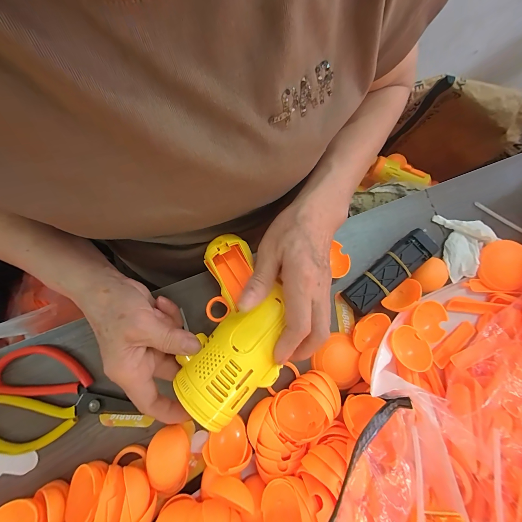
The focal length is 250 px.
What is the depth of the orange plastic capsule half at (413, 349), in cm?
24.2
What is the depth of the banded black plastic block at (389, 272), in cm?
26.4
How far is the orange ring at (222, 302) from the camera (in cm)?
24.1
